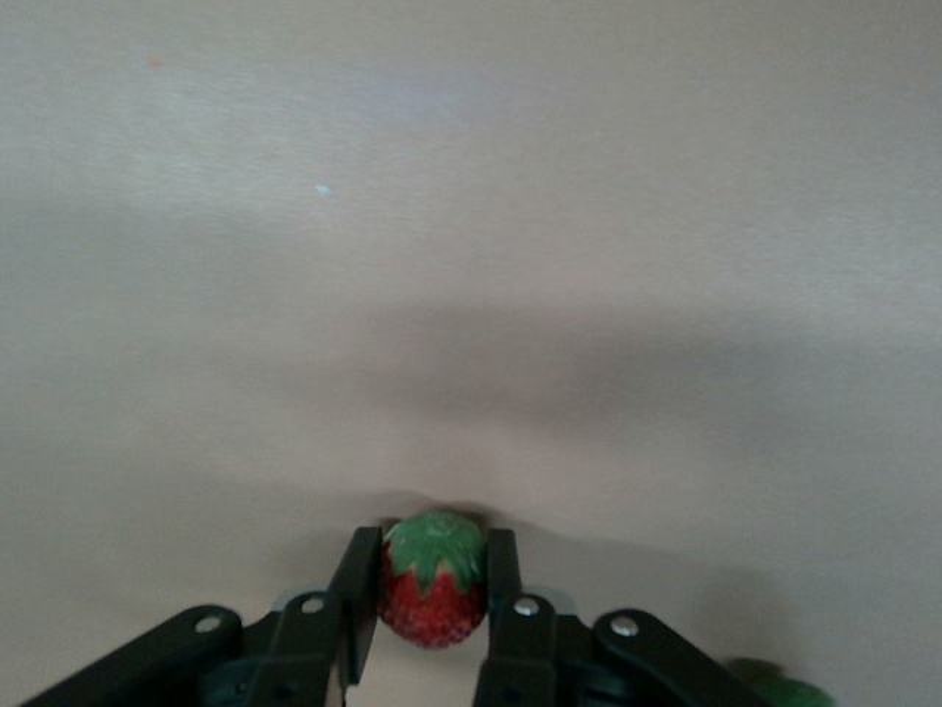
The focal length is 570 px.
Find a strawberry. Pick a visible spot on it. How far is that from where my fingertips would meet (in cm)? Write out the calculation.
Where the fingertips would meet: pixel (437, 563), depth ≈ 16.4 cm
Strawberry: pixel (433, 597), depth ≈ 13.4 cm
Forward = object depth - fingertip depth = 13.4 - 16.4 = -3.0 cm
Right of the fingertips ≈ 0.1 cm
Down from the fingertips ≈ -0.3 cm
Distance = √(forward² + right² + down²) = √((-3.0)² + 0.1² + (-0.3)²) = 3.0 cm
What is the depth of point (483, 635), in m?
0.169
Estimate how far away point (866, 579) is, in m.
0.163
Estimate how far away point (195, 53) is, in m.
0.143
